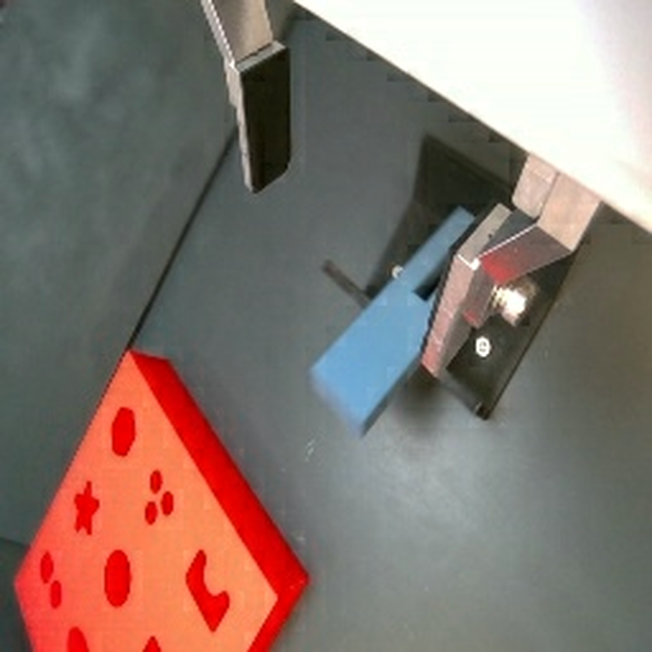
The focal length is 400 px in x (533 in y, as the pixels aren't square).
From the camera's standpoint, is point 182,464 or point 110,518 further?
point 110,518

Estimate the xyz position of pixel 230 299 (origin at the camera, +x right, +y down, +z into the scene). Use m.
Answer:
(-0.089, -0.022, 0.403)

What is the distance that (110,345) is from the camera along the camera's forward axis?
1.469 feet

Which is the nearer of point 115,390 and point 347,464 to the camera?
point 347,464

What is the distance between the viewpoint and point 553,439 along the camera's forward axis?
0.860 ft

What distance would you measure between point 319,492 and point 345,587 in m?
0.06

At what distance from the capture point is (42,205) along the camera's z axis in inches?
15.75

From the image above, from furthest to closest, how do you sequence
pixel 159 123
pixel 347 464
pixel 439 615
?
pixel 159 123
pixel 347 464
pixel 439 615

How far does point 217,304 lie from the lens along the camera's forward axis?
16.09 inches

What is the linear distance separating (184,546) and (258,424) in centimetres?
9.7

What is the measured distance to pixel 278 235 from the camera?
38.7 cm

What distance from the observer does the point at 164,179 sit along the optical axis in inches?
16.53

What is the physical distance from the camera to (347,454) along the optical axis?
325 millimetres

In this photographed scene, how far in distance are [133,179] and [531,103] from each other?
426 mm

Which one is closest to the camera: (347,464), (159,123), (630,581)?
(630,581)

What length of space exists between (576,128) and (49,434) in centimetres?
53.8

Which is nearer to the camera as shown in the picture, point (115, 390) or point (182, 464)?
point (182, 464)

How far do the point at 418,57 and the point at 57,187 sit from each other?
1.429ft

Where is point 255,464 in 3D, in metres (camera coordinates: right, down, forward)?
(-0.057, 0.093, 0.362)

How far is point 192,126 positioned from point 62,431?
301 mm

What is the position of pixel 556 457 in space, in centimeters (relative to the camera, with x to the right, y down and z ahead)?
(15.7, 6.4, 26.0)

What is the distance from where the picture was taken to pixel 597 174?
62 millimetres

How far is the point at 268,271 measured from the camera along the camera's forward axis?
15.21 inches
